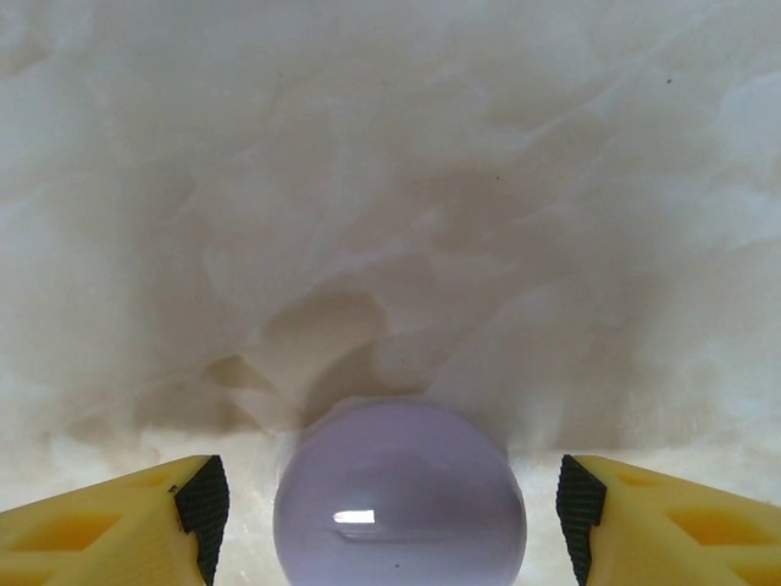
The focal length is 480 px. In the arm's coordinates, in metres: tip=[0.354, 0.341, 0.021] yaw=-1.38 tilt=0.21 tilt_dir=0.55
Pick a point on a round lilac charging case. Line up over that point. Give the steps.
Round lilac charging case: pixel (397, 495)
Going straight down, the gripper lands at: (394, 479)
Offset right in the picture: about 0.002 m
Offset up in the picture: about 0.010 m (as if seen from straight overhead; perspective puts the point's pixel below the landing spot)
Picture right, in the arm's axes = (cos(yaw), sin(yaw)) = (cos(-1.38), sin(-1.38)) = (0.190, -0.982)
Picture up, in the arm's axes = (-sin(yaw), cos(yaw)) = (0.982, 0.190)
Move = offset right * picture right + offset up * picture up = 0.002 * (0.190, -0.982) + 0.010 * (0.982, 0.190) = (0.010, 0.000) m
Goal = tip + move = (0.354, 0.341) + (0.010, 0.000) = (0.364, 0.341) m
Length of the move = sqrt(0.010^2 + 0.000^2) = 0.010 m
Lined up before the move (within 0.02 m)? 0.010 < 0.02, so yes
